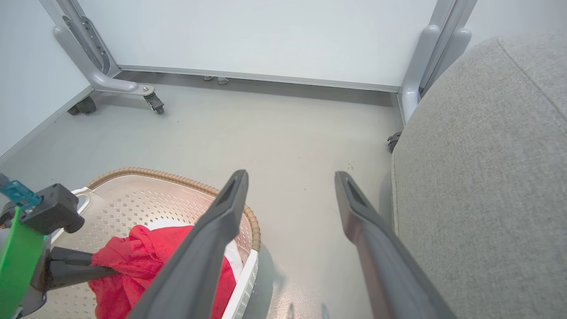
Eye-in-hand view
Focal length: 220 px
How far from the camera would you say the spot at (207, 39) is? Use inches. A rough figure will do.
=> 24 inches.
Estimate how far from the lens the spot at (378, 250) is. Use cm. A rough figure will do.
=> 7 centimeters.
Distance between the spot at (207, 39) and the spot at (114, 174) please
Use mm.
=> 459 millimeters.
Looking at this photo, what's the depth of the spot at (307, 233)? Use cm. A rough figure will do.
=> 42 centimeters.
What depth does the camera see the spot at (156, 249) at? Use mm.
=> 277 millimeters.
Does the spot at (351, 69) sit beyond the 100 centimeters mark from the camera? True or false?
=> False.
